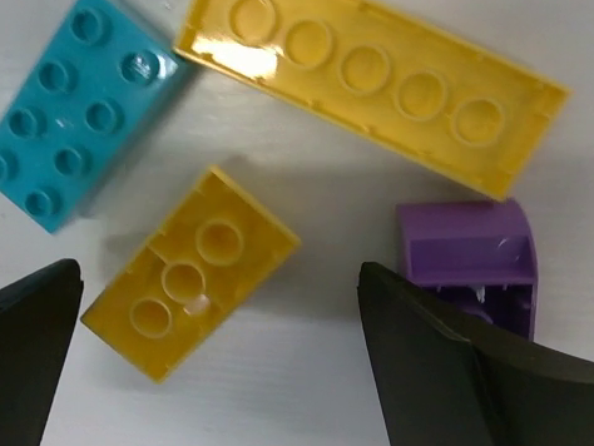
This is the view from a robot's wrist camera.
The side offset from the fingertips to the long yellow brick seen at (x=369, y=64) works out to 4.0cm to the right.
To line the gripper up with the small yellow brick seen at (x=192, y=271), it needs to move 0.6cm to the left.
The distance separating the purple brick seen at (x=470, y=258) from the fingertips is 7.0cm.
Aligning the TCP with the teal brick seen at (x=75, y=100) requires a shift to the left.
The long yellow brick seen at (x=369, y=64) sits 12.6cm from the camera.
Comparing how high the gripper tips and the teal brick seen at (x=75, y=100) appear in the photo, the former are lower.
